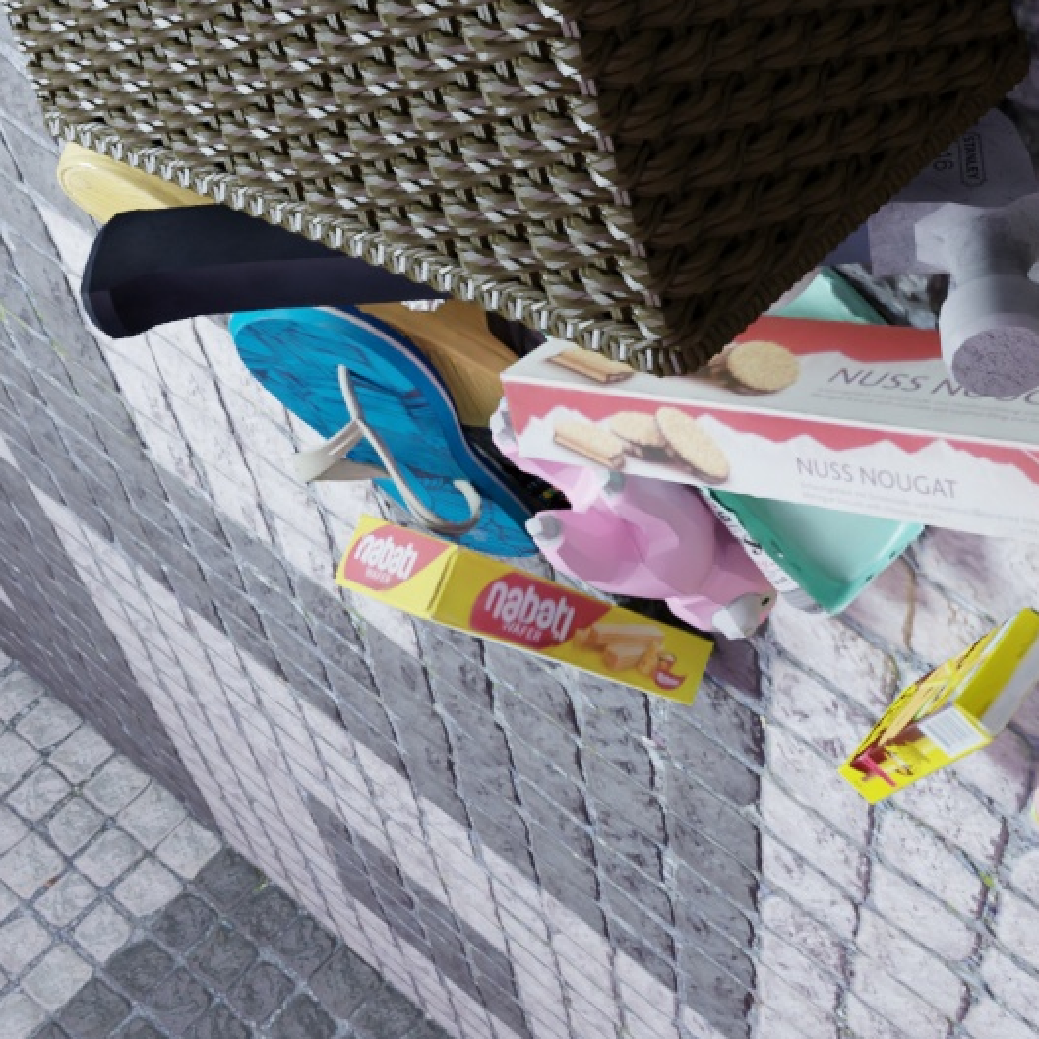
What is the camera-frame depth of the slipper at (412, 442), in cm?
96.9
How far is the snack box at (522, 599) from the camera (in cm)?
99.4
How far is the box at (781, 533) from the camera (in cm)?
75.8
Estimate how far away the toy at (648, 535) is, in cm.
86.5
